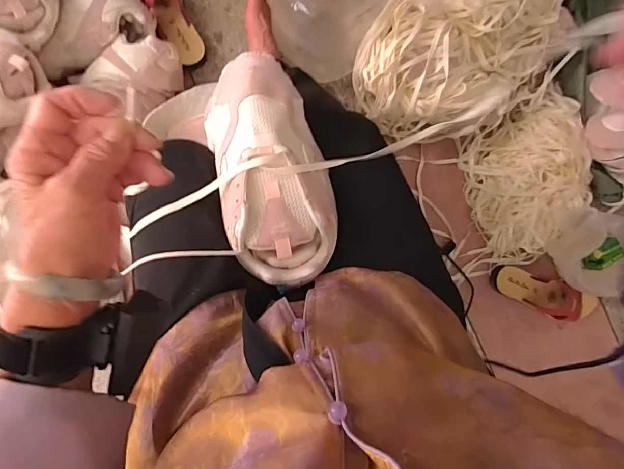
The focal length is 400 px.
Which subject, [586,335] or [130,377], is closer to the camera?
[130,377]

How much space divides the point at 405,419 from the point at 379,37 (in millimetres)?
629

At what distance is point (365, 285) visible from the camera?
0.410 meters

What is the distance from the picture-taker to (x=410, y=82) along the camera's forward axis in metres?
0.706

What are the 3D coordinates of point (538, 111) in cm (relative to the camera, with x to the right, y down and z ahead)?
(46.6, -25.3, 82.7)

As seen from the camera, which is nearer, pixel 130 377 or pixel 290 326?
pixel 130 377

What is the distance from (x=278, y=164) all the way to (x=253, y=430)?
277 mm

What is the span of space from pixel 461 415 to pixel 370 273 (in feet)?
0.649

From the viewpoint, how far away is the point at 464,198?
880 millimetres

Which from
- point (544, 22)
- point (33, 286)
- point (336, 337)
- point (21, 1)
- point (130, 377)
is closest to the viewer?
point (33, 286)

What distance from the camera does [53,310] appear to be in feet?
0.786

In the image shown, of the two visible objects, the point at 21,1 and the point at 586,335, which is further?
the point at 586,335

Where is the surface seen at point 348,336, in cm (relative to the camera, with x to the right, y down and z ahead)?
(3.2, 9.0, 35.4)

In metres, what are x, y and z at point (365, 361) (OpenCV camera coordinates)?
(0.036, 0.084, 0.267)

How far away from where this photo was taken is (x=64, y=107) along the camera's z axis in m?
0.251

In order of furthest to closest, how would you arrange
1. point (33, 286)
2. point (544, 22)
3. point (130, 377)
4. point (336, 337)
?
point (544, 22), point (336, 337), point (130, 377), point (33, 286)

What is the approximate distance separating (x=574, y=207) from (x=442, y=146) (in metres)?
0.295

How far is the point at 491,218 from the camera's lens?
0.860 m

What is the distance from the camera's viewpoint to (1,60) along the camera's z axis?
0.586 meters

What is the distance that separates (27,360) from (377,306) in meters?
0.280

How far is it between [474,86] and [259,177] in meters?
0.486

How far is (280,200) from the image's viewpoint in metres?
0.430

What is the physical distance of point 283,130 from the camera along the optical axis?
45.3 centimetres
